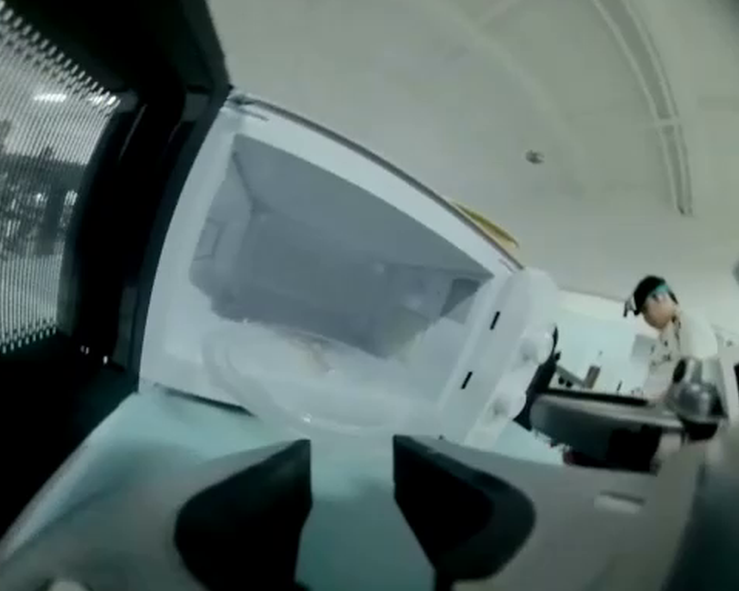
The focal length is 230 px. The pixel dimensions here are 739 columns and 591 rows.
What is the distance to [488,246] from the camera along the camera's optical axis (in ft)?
0.824

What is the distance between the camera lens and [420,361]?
314mm

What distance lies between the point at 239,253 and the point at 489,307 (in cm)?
40.4

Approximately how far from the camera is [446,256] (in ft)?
0.898

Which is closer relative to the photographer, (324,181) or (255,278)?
(324,181)

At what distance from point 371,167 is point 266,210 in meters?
0.260

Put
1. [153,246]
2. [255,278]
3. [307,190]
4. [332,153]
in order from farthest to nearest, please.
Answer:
[255,278] > [307,190] > [332,153] > [153,246]

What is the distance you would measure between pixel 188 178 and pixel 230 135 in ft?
0.151

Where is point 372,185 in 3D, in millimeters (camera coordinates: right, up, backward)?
(4, 92, -190)

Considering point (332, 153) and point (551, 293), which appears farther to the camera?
point (551, 293)

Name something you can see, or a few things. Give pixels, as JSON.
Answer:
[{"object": "person", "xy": [659, 320]}]

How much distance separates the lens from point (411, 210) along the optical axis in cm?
20.8

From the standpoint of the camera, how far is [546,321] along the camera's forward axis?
0.279 meters

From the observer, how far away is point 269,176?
0.707 feet

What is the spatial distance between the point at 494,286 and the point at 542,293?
0.223ft

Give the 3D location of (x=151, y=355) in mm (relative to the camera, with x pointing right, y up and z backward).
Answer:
(-167, -42, -132)

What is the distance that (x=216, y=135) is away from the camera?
131mm

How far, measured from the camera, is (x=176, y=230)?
13.2 cm
